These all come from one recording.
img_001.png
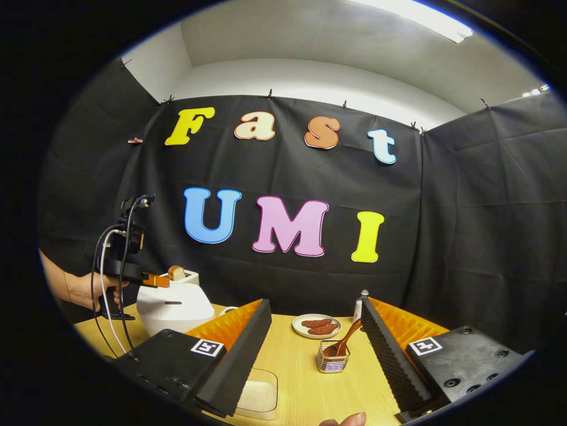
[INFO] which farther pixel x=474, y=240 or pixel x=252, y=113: pixel x=252, y=113
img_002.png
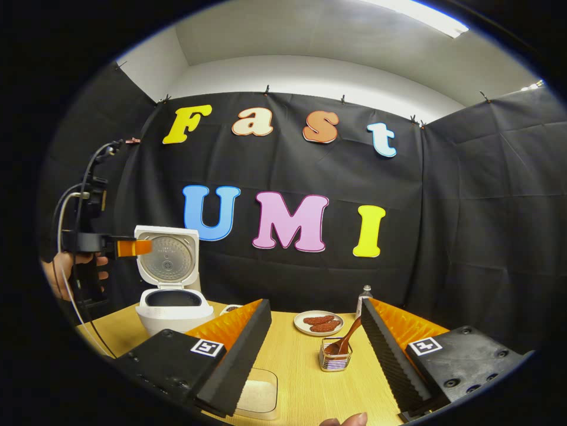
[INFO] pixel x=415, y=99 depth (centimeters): 111.2
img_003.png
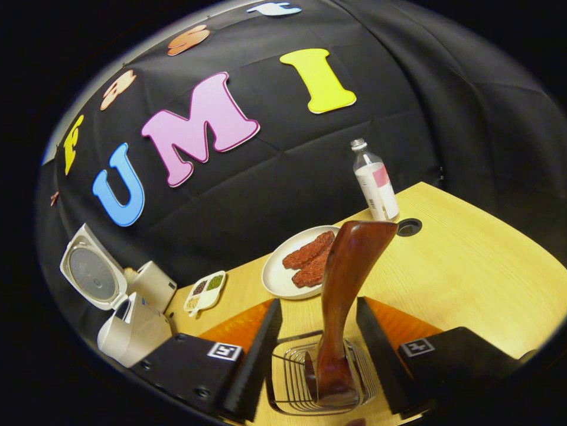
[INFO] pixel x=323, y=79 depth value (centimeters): 45.4
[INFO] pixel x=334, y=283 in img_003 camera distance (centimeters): 9.1
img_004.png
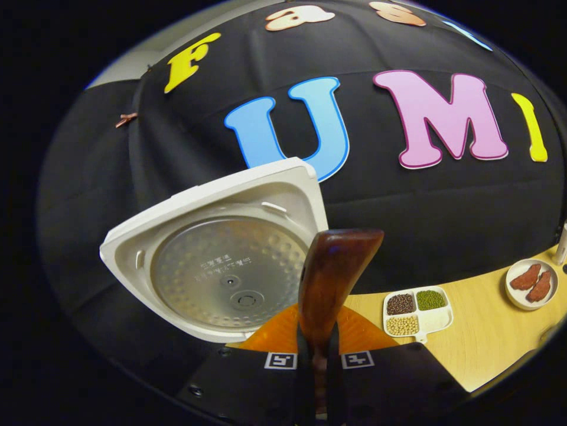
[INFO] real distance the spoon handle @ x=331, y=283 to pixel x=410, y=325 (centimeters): 37.8
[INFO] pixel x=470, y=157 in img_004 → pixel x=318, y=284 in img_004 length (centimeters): 54.2
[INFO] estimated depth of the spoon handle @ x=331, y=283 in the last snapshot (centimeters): 7.8
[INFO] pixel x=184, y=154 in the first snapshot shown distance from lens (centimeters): 94.1
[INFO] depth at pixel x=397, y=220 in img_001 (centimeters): 97.4
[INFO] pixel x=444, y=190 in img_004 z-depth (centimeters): 34.6
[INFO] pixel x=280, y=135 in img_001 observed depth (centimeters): 98.3
